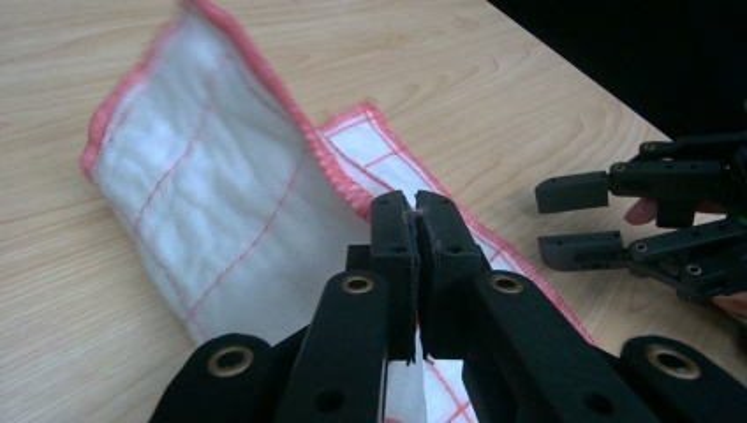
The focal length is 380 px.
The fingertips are 3.4 inches off the table.
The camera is 6.9 inches above the table.
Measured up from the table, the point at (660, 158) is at 2.6 inches.
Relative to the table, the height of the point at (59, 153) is 0.0 inches.
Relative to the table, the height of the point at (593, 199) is 1.4 inches.
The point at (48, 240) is 0.0 inches above the table.
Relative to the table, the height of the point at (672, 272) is 2.2 inches.
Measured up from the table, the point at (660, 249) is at 2.4 inches.
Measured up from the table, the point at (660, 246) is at 2.4 inches.
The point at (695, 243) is 2.8 inches above the table.
